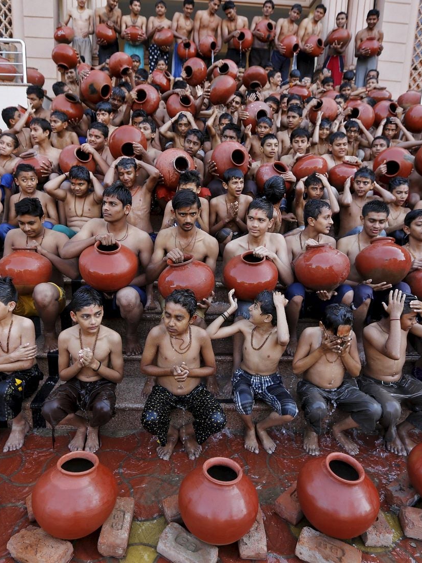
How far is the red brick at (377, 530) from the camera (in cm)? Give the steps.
Edge pixels: (379, 510), (379, 547)
Physical size ≈ 23.0 cm
Size in pixels = 547 - 510 = 37 px
Focal length ≈ 390 px
Depth = focal length × physical size / size in pixels = 390 × 23.0 / 37 = 242.4 cm
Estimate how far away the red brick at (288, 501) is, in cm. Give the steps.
Edge pixels: (288, 487), (296, 524)
Physical size ≈ 25.2 cm
Size in pixels = √((296 - 288)² + (524 - 487)²) = 38 px
Depth = focal length × physical size / size in pixels = 390 × 25.2 / 38 = 258.6 cm
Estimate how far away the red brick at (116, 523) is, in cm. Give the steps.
Edge pixels: (121, 497), (110, 556)
Physical size ≈ 36.4 cm
Size in pixels = √((121 - 110)² + (556 - 497)²) = 60 px
Depth = focal length × physical size / size in pixels = 390 × 36.4 / 60 = 236.6 cm
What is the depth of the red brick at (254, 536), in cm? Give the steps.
Edge pixels: (258, 509), (261, 559)
Physical size ≈ 30.1 cm
Size in pixels = √((261 - 258)² + (559 - 509)²) = 50 px
Depth = focal length × physical size / size in pixels = 390 × 30.1 / 50 = 234.8 cm
